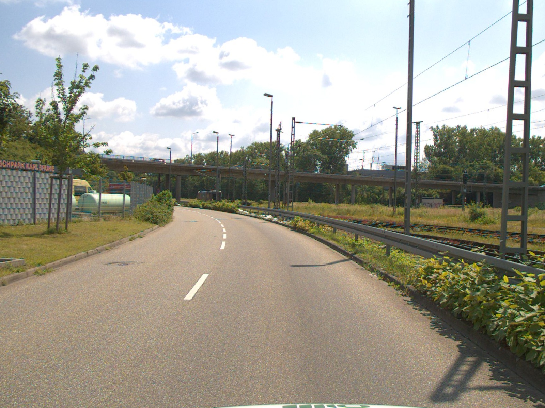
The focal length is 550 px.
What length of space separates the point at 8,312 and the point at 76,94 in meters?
13.7

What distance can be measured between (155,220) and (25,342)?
81.0 feet

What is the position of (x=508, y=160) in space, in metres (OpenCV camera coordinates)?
(3.66, -0.64, 8.38)

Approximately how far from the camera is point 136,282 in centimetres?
1027

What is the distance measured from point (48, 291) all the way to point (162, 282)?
1.95 m

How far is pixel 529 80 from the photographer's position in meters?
8.40

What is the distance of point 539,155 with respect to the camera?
25.3 ft

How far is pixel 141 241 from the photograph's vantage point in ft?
65.6

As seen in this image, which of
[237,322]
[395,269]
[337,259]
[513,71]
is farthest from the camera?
[337,259]

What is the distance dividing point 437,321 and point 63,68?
17.5 m

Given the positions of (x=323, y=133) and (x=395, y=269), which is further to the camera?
(x=323, y=133)

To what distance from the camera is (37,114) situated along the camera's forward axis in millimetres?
20034

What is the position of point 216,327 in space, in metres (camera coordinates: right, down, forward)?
(-0.68, 1.42, 6.71)

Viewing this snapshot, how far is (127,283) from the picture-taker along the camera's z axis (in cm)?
1016

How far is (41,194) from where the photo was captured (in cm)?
2344

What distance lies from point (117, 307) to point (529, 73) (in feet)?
23.3

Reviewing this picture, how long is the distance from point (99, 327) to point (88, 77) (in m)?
15.6

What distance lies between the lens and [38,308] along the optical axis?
8.00 m

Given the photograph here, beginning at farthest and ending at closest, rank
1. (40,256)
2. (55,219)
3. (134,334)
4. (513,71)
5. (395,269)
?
(55,219) → (40,256) → (395,269) → (513,71) → (134,334)

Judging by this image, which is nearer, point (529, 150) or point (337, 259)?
point (529, 150)

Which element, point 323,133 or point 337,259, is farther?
point 323,133

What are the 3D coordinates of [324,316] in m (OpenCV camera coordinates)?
(0.70, 1.42, 7.32)

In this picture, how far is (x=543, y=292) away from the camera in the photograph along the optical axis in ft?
18.1
